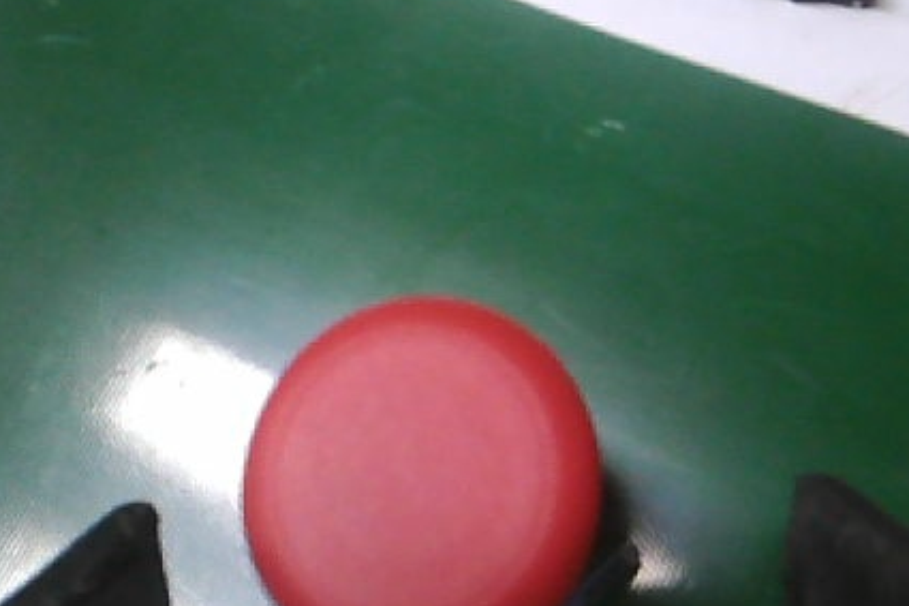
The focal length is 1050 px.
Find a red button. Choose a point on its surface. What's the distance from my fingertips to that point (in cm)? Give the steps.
Where the fingertips would meet: pixel (490, 573), depth ≈ 11.7 cm
Red button: pixel (420, 489), depth ≈ 10.7 cm
Ahead = object depth - fingertip depth = 10.7 - 11.7 = -1.0 cm
Right of the fingertips ≈ -0.7 cm
Down from the fingertips ≈ -1.1 cm
Total distance = √(ahead² + right² + down²) = √((-1.0)² + (-0.7)² + (-1.1)²) = 1.6 cm
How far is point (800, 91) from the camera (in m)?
0.267
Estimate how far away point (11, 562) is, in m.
0.187
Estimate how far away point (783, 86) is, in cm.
26.8
